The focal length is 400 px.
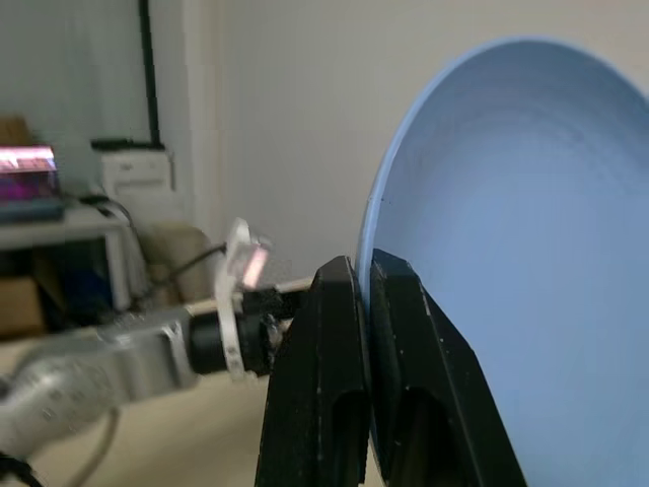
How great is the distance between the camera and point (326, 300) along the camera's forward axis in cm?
7.2

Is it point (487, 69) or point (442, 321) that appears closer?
point (442, 321)

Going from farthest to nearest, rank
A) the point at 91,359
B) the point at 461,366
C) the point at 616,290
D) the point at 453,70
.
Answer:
the point at 91,359
the point at 616,290
the point at 453,70
the point at 461,366

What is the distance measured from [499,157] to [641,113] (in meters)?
0.066

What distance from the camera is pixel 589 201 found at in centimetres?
15.5

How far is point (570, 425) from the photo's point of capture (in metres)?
0.138

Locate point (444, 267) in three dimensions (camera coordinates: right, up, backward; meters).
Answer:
(0.040, -0.008, -0.126)

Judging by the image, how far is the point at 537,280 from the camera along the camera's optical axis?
14.1cm

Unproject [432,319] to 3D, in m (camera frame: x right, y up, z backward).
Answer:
(0.020, -0.013, -0.069)

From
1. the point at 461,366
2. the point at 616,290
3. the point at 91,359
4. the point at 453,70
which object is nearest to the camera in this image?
the point at 461,366

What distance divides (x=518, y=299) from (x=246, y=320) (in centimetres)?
21.6

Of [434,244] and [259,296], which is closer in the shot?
[434,244]

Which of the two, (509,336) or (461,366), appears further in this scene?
(509,336)

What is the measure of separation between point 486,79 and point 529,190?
45mm

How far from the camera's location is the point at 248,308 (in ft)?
1.034

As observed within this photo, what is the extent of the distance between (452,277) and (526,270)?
0.108 ft

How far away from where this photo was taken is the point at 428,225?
0.124m

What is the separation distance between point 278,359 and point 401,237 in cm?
6.1

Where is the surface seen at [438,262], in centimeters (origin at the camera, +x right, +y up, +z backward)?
(3.7, -0.6, -12.5)

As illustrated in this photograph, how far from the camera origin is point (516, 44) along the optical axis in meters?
0.120

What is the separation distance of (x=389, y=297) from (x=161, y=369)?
271 mm

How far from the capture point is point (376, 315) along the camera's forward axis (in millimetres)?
76

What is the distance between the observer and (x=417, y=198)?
120 millimetres
